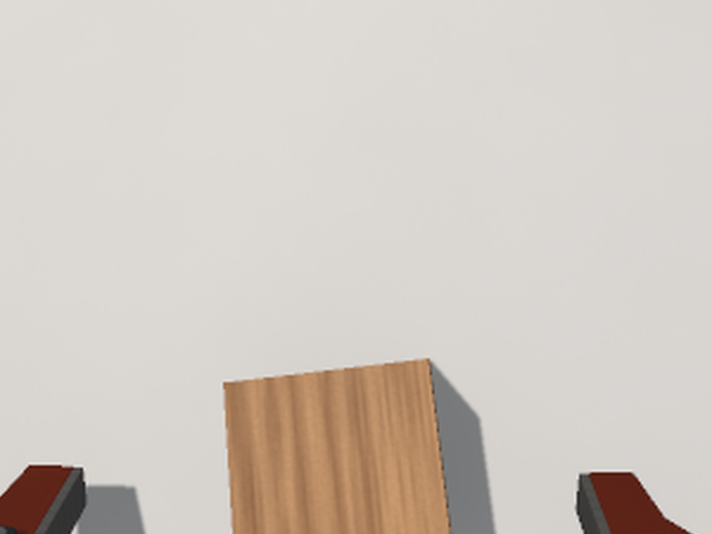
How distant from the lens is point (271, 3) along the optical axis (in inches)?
7.80

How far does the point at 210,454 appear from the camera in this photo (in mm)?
186

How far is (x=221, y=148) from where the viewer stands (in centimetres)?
19.5

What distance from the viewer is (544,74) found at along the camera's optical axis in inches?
7.42

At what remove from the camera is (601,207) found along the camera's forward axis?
18.3cm

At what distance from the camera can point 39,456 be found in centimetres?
19.0

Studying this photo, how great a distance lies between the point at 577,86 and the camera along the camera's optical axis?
0.187m

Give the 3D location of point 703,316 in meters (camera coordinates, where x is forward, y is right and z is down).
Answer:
(0.178, 0.080, 0.011)

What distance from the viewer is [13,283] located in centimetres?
19.6

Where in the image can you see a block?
(338, 480)
